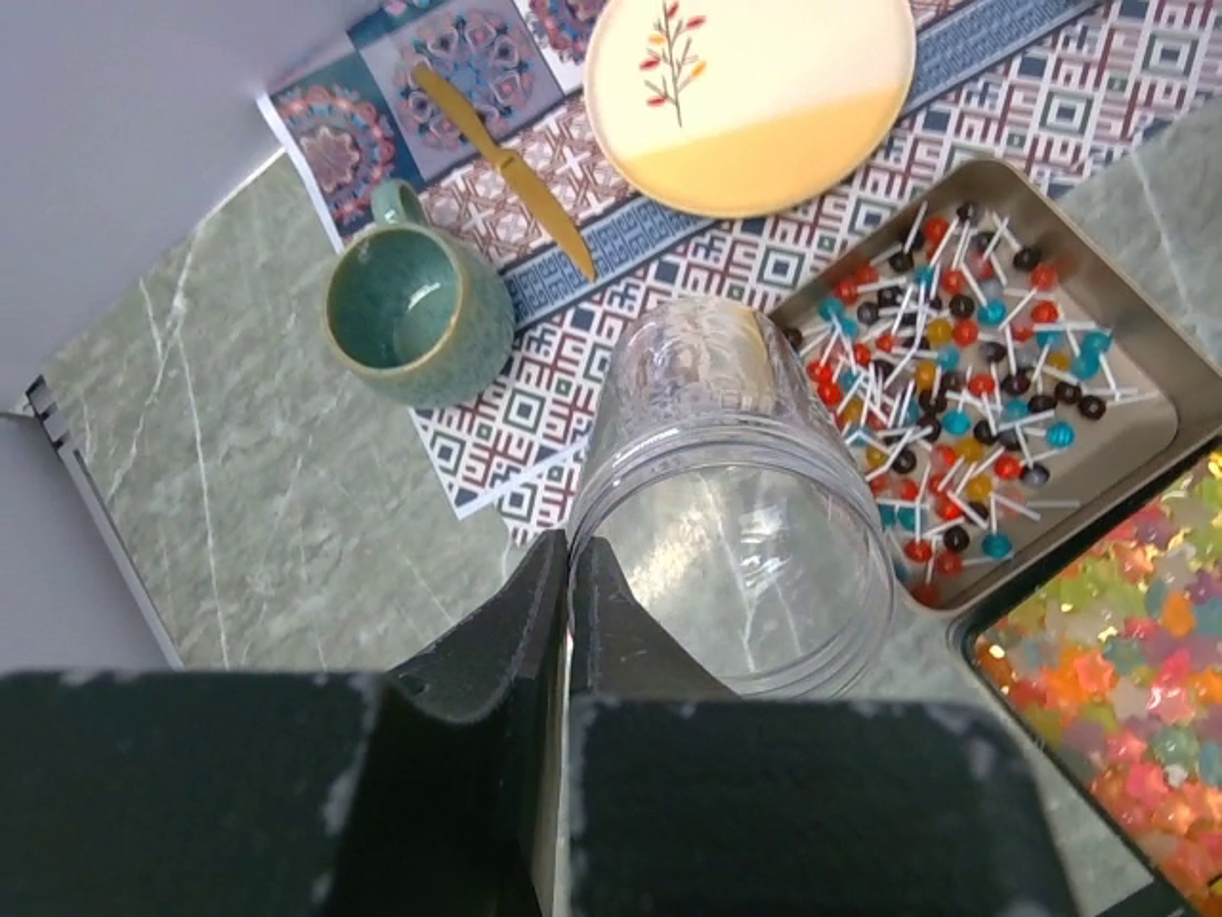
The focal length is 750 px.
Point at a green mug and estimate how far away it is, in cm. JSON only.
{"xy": [417, 323], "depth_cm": 50.5}
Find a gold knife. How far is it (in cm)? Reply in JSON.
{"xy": [531, 190], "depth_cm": 50.7}
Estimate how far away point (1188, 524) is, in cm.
38.6
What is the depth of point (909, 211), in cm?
40.8
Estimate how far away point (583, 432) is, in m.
0.477
